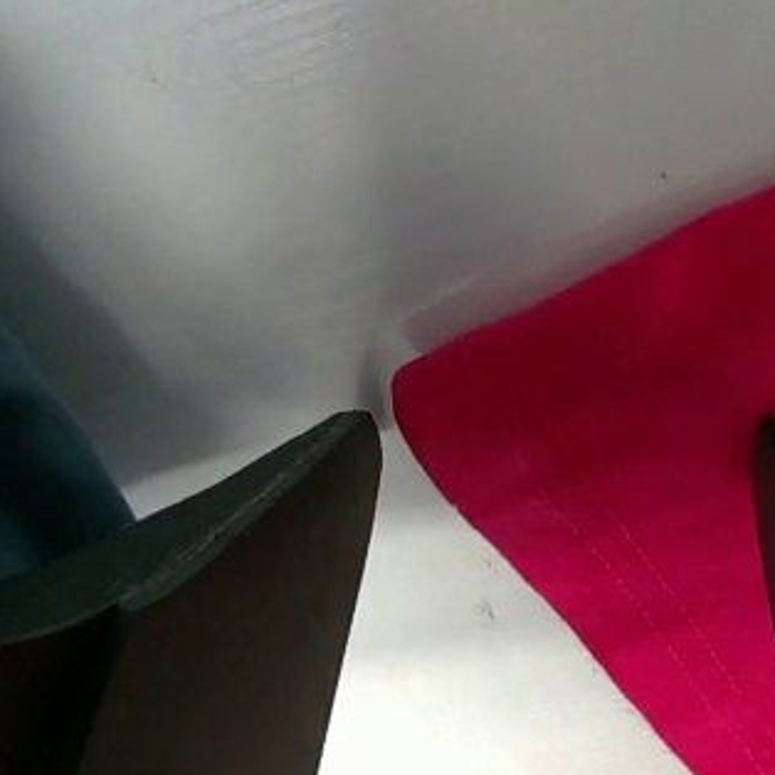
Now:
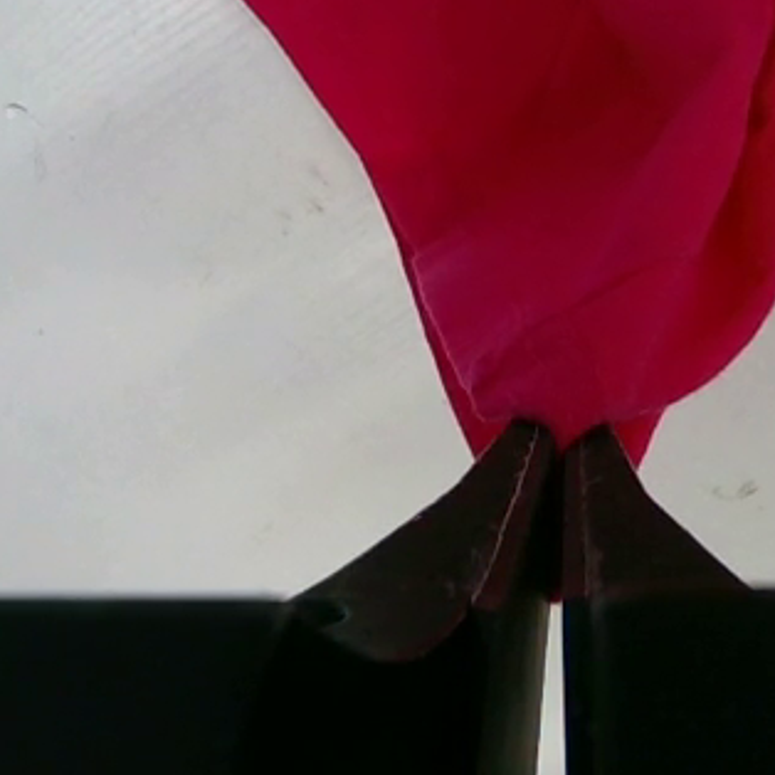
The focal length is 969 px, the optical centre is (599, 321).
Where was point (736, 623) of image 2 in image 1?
on the gripper
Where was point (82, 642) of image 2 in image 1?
on the gripper
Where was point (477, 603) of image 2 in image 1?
on the gripper
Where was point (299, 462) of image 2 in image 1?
out of view
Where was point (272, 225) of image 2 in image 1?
out of view
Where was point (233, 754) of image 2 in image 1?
on the gripper
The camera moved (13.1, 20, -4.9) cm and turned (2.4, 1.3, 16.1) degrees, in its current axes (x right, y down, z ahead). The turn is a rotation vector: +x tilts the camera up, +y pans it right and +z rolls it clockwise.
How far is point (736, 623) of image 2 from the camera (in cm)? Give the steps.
Match in image 1: it moves with the camera, so can't triangulate
Estimated depth ≈ 4.0 cm
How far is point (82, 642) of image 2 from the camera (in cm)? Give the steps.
Match in image 1: it moves with the camera, so can't triangulate
Estimated depth ≈ 3.4 cm
